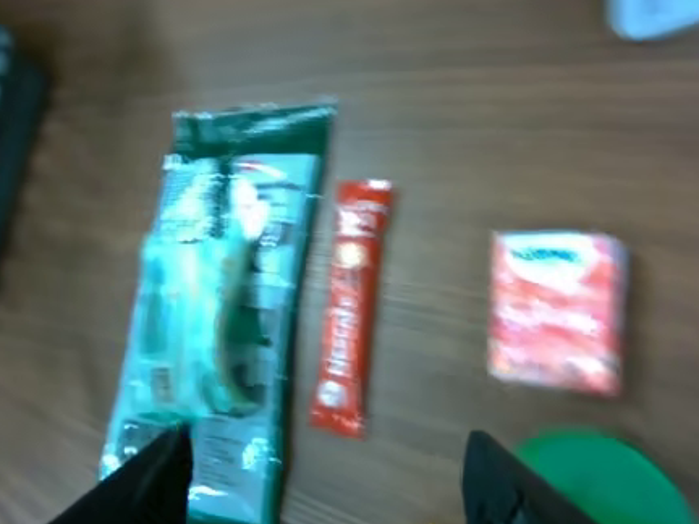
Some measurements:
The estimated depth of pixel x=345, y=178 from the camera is 35.1 centimetres.
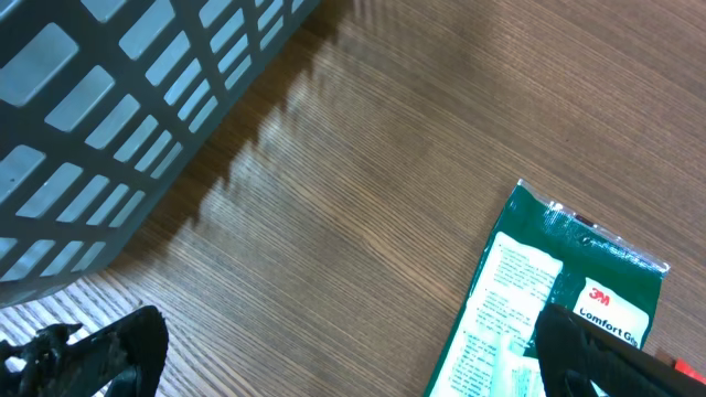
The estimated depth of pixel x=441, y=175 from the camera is 28.6 centimetres.
